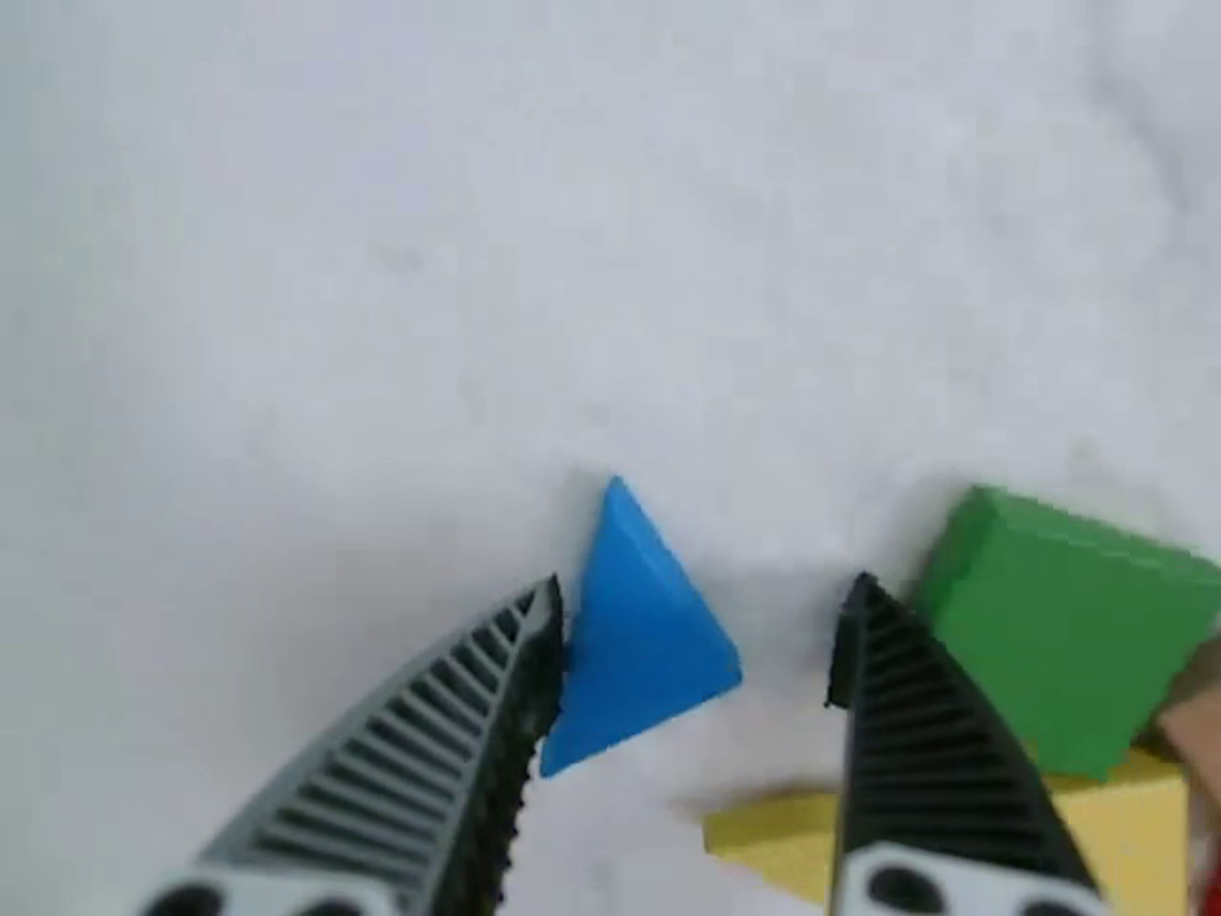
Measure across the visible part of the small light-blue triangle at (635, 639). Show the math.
Real size ≈ 2.3 cm
Opposite edges: (571, 625), (739, 662)
Size in pixels = sqrt((739 - 571)^2 + (662 - 625)^2) = 172 px
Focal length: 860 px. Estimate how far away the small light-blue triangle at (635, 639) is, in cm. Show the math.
Depth = focal length * real size / size in pixels = 860 * 2.3 / 172 = 11.5 cm
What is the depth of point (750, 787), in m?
0.14
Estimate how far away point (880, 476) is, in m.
0.11
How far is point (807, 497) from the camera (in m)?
0.12
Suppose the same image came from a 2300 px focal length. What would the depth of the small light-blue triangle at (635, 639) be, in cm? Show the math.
Depth = focal length * real size / size in pixels = 2300 * 2.3 / 172 = 30.8 cm
